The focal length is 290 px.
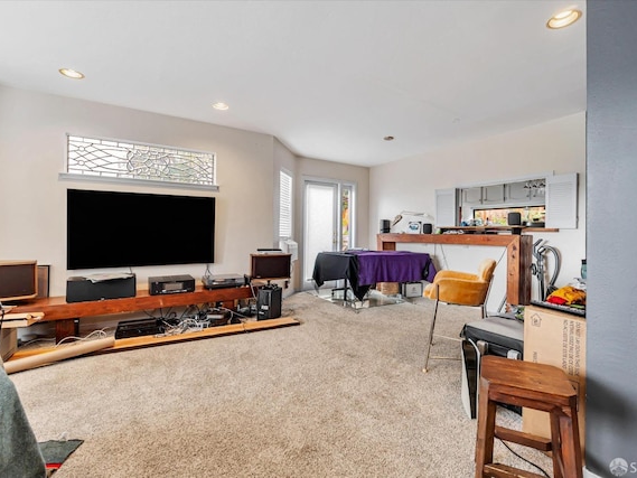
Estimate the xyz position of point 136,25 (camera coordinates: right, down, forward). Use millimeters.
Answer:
(-1206, -1417, 1989)

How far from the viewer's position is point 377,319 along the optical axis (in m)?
3.57

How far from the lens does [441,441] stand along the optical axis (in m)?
1.47

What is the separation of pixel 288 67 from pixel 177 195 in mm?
2055

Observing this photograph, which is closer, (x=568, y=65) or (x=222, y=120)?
(x=568, y=65)

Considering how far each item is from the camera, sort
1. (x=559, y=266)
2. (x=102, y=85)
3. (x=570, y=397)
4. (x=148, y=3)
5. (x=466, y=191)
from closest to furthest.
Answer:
(x=570, y=397)
(x=148, y=3)
(x=102, y=85)
(x=559, y=266)
(x=466, y=191)

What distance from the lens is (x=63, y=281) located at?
3.11 m

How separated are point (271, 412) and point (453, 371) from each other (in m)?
1.39

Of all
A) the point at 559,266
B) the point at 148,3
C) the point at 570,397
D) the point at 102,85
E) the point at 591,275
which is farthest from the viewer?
the point at 559,266

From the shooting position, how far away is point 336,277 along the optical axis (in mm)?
4072

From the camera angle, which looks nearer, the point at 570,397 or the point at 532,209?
the point at 570,397

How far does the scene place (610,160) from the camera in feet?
3.81

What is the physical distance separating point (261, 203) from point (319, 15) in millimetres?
2595

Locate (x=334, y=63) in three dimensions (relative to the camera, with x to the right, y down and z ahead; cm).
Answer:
(13, -141, 237)

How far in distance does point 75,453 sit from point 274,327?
192 centimetres

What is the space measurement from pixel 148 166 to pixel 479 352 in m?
3.77

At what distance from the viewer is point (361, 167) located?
6167 millimetres

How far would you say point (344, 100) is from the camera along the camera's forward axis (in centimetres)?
306

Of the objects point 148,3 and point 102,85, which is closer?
point 148,3

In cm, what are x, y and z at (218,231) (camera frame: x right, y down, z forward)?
(-129, -10, 387)

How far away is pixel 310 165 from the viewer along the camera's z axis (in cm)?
549

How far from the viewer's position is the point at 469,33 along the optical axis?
1953mm

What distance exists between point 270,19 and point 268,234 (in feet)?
8.87
